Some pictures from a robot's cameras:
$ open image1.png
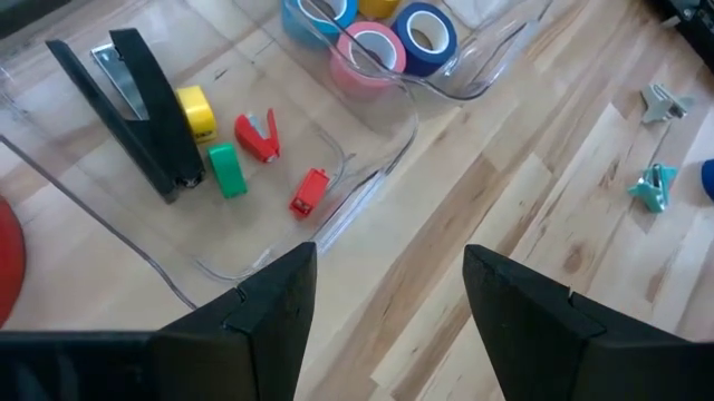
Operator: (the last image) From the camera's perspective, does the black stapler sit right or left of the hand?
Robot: Left
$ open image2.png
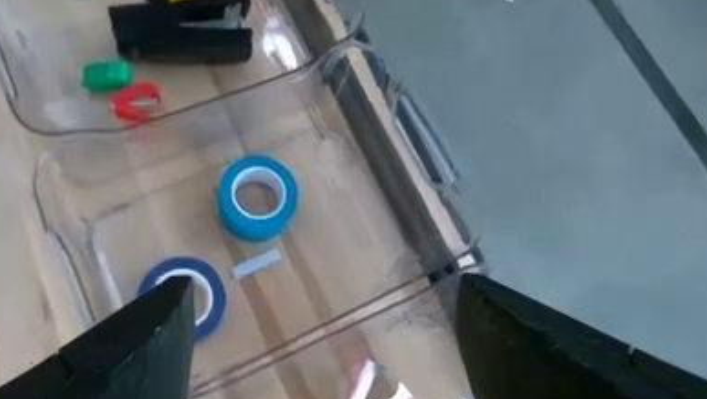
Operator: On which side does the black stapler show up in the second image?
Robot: Left
